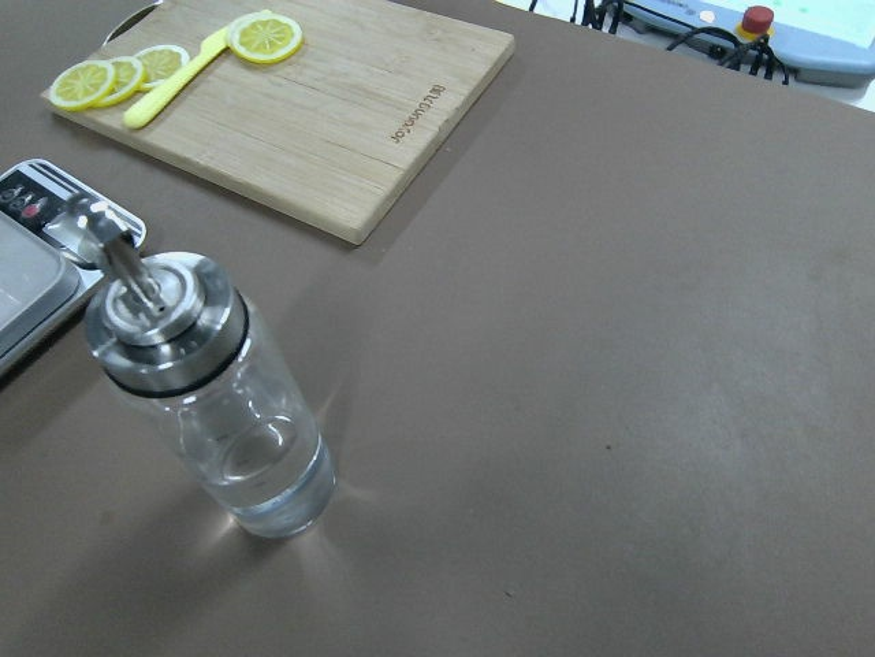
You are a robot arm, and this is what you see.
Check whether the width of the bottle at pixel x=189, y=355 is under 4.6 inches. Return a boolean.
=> True
